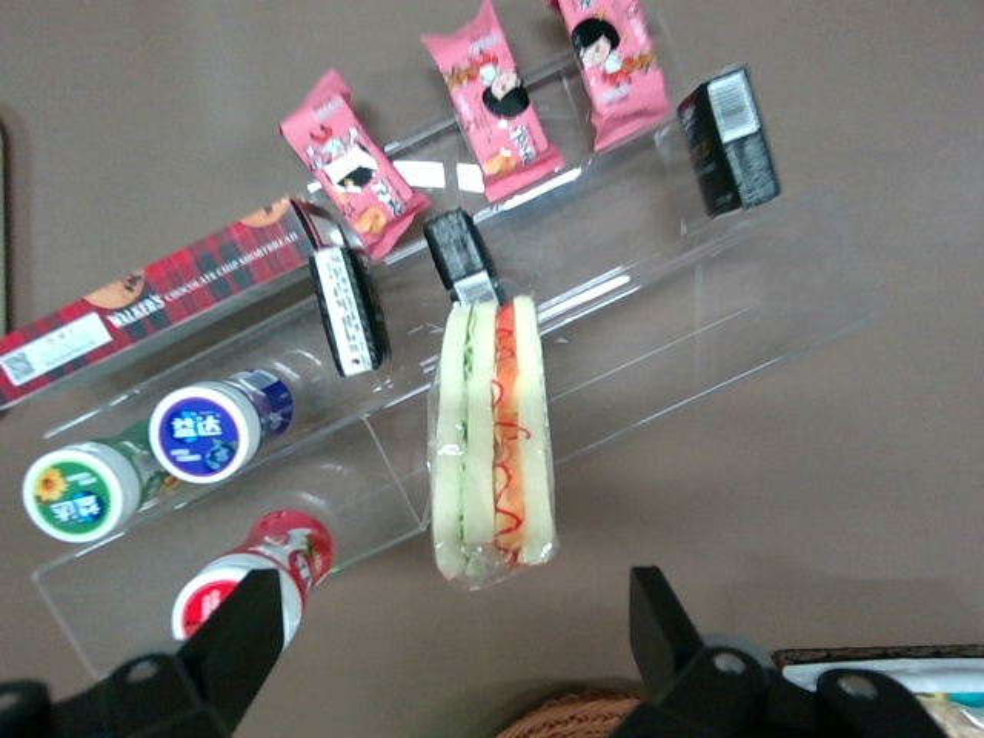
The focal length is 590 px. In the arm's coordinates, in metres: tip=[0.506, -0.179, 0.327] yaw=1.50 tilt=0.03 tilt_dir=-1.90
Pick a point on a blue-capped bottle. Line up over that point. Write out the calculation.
Blue-capped bottle: pixel (209, 426)
Spot straight below the gripper: (485, 460)
Offset right in the image ≈ -0.152 m
Offset up in the image ≈ 0.005 m
Image right, in the arm's axes = (cos(yaw), sin(yaw)) = (cos(1.50), sin(1.50)) = (0.071, 0.997)
Image up, in the arm's axes = (-sin(yaw), cos(yaw)) = (-0.997, 0.071)
Move = offset right × image right + offset up × image up = -0.152 × (0.071, 0.997) + 0.005 × (-0.997, 0.071) = (-0.016, -0.151) m
New position = tip + move = (0.506, -0.179) + (-0.016, -0.151) = (0.490, -0.330) m
Distance to move = √((-0.016)² + (-0.151)²) = 0.152 m
Lined up before the move (within 0.02 m)? 0.152 ≥ 0.02, so no
